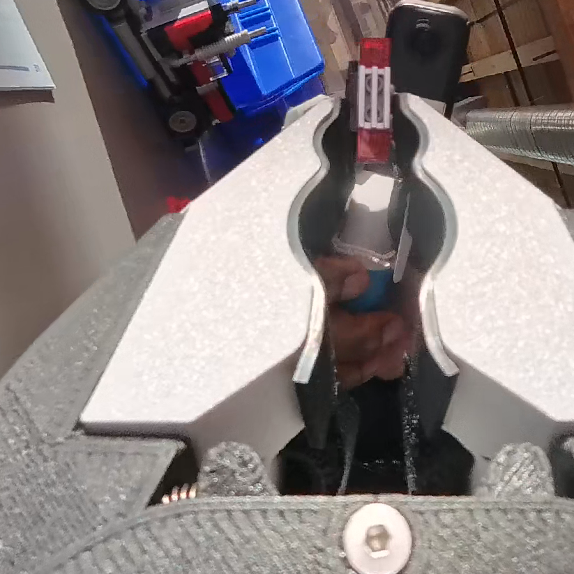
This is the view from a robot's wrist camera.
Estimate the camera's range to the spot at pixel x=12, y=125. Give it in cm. 16.7 centimetres.
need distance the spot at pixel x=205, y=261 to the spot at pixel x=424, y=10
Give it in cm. 24.5 centimetres.
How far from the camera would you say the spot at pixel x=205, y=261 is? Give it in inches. 3.5 inches.
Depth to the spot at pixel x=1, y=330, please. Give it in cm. 13.9 centimetres.
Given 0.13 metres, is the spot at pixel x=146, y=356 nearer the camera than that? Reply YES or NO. YES.
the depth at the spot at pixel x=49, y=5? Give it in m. 0.217 metres.
